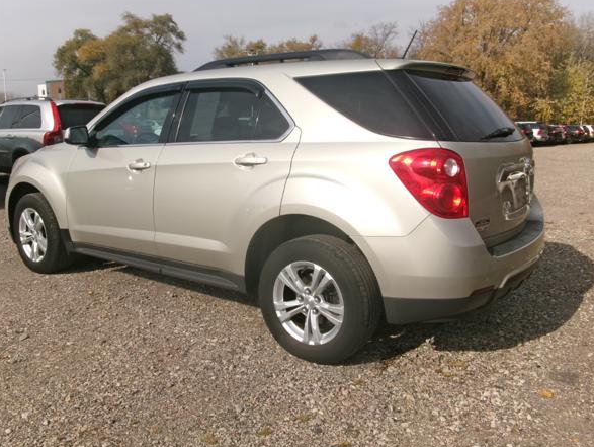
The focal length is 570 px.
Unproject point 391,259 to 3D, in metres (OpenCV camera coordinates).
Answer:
(0.49, 0.19, 2.95)

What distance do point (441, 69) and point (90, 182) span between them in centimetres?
280

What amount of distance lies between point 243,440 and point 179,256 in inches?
64.6

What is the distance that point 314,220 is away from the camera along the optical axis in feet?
10.8

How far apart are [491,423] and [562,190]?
936 cm

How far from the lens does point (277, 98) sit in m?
3.47

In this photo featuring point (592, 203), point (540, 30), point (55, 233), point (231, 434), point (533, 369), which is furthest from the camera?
point (540, 30)

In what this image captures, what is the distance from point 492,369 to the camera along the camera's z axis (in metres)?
3.32

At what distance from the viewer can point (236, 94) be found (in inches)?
147

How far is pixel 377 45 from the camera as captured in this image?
165 ft

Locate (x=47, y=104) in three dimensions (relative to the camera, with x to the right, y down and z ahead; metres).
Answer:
(-4.24, -2.01, 9.54)

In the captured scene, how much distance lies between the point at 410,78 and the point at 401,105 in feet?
0.69

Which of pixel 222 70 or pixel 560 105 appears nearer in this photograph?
pixel 222 70

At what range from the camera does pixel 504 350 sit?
3.57 metres

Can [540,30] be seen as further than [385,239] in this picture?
Yes

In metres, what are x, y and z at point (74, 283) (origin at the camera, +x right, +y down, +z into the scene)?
(-1.96, 0.53, 4.94)

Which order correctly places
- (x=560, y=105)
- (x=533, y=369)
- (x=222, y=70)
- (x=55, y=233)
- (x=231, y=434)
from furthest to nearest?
(x=560, y=105) > (x=55, y=233) > (x=222, y=70) > (x=533, y=369) > (x=231, y=434)

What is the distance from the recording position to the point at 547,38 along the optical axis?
128 feet

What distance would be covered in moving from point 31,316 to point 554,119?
50447 mm

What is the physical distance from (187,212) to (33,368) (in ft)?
4.41

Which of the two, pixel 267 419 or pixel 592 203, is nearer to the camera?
pixel 267 419

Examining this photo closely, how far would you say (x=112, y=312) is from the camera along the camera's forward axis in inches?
167

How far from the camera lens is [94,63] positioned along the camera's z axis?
75967 mm
